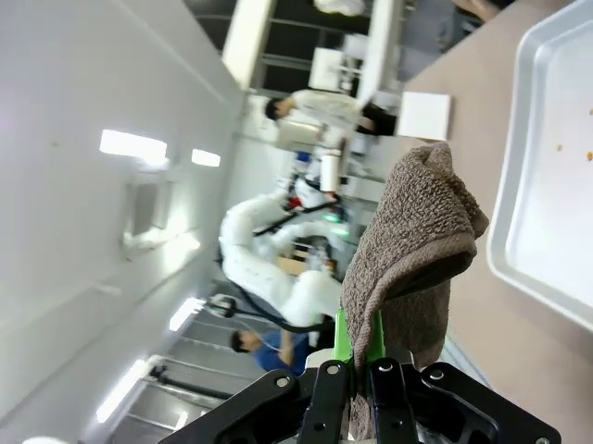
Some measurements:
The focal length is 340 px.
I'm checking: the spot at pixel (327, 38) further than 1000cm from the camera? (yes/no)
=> no
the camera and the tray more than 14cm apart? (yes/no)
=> yes
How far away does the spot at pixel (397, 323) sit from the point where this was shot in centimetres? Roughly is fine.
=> 14cm
